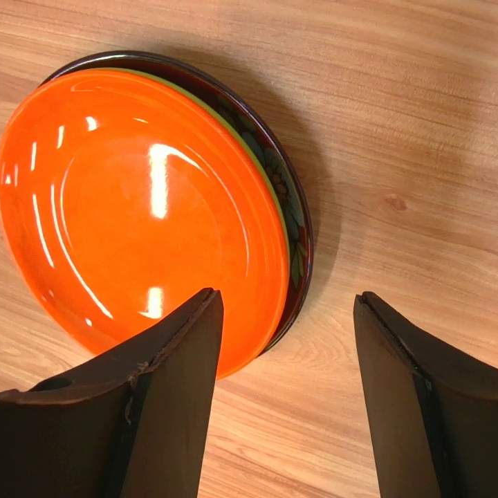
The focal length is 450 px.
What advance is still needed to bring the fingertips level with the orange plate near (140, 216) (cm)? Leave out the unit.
6.4
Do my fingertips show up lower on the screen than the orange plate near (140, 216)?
yes
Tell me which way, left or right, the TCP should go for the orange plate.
left
